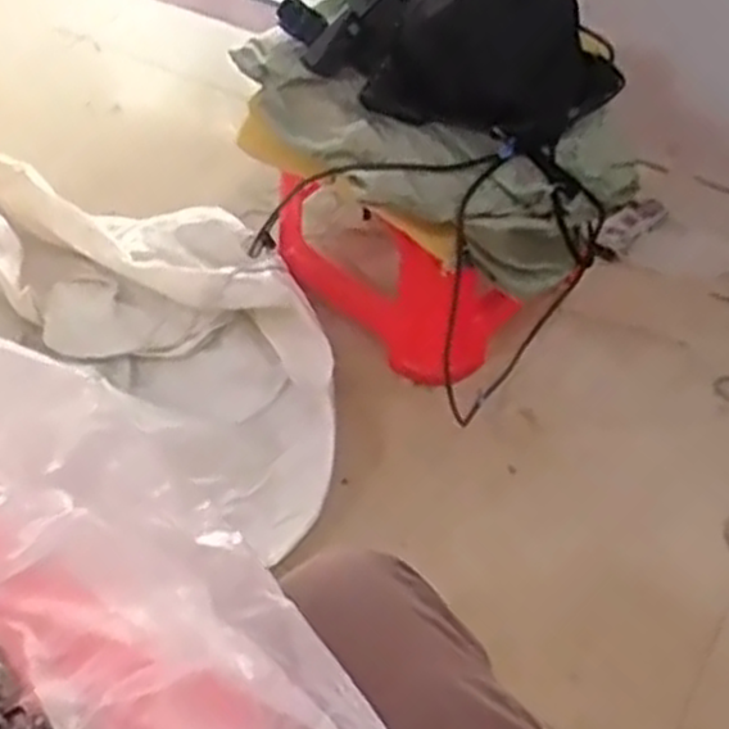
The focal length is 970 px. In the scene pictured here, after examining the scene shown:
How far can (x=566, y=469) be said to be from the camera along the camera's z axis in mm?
1048

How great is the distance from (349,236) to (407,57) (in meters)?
0.395

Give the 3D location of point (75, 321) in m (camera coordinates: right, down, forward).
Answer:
(-0.340, -0.050, 1.120)

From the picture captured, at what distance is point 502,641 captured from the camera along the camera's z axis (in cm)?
91.5

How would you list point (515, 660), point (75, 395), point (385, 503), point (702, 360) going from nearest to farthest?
point (75, 395)
point (515, 660)
point (385, 503)
point (702, 360)

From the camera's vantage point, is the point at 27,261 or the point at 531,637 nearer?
the point at 531,637

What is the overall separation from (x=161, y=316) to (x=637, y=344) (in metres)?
0.565

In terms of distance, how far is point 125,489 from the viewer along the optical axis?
1.275 ft

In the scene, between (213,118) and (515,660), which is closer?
(515,660)

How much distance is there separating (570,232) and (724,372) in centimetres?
33.8

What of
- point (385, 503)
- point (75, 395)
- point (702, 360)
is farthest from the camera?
point (702, 360)

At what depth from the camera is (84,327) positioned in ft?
3.669

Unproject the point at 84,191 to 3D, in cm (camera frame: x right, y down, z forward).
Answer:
(-40.7, -25.0, 137.3)

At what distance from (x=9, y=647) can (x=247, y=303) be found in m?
0.671

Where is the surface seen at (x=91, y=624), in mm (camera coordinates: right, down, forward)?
(-112, 106, 398)

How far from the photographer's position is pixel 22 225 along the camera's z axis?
3.977ft

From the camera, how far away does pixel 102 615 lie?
0.396m

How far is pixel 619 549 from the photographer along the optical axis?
3.258 ft

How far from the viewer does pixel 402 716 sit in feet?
1.557

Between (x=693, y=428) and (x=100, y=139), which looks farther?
(x=100, y=139)

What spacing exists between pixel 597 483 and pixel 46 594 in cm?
74.2

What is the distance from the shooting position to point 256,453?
1.013 meters

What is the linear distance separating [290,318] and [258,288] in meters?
0.049
